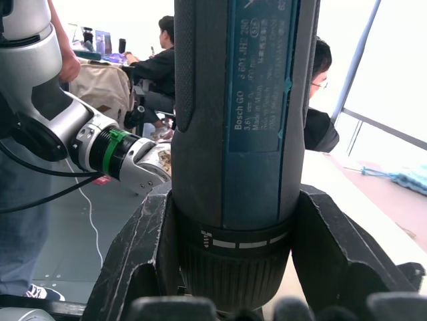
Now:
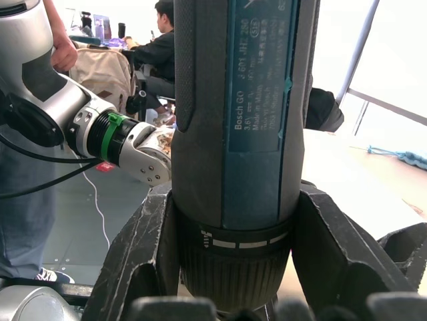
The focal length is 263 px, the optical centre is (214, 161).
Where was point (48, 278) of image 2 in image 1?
[37, 295]
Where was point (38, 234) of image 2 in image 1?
[30, 249]
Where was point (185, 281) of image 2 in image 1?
on the gripper
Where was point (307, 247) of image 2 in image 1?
on the gripper
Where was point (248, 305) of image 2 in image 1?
on the gripper
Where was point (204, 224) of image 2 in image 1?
on the gripper
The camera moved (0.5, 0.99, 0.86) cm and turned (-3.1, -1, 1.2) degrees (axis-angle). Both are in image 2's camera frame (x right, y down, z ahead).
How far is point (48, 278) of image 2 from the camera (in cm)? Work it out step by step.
In image 1: (37, 295)
Lens distortion: small
Without the rotation = (37, 295) rotated by (3.1, 1, -1.2) degrees = (51, 280)
Shift in x = 51 − 48 = 3 px, too small to triangulate
Depth ≈ 90.9 cm
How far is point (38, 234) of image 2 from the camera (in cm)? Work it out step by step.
In image 1: (30, 249)
Lens distortion: small
Without the rotation = (30, 249) rotated by (3.1, 1, -1.2) degrees = (41, 236)
Shift in x = 41 − 38 = 3 px, too small to triangulate
Depth ≈ 84.4 cm
